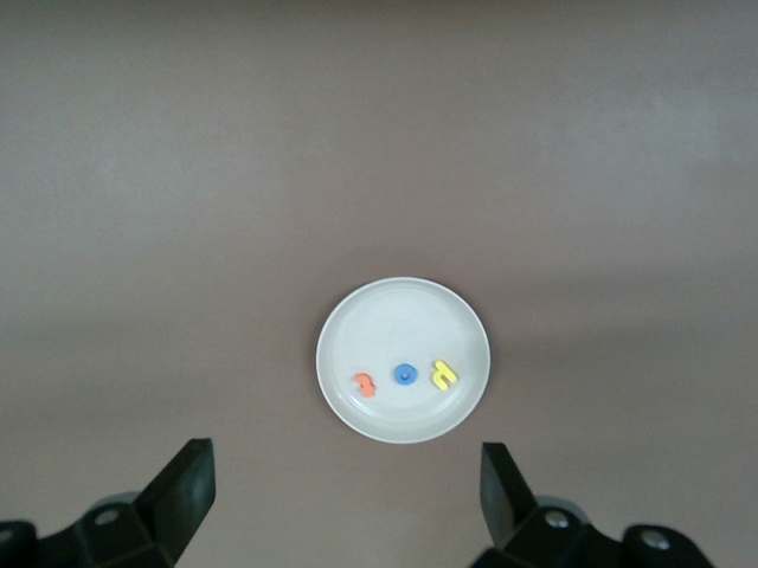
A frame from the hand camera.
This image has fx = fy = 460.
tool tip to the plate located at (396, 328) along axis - 0.372 meters.
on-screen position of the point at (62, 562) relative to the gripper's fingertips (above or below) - Below.
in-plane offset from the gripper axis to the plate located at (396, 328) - Right by 0.031 meters, down by 0.033 meters.
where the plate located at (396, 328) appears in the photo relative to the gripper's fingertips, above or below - Above.
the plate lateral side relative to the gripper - Right.
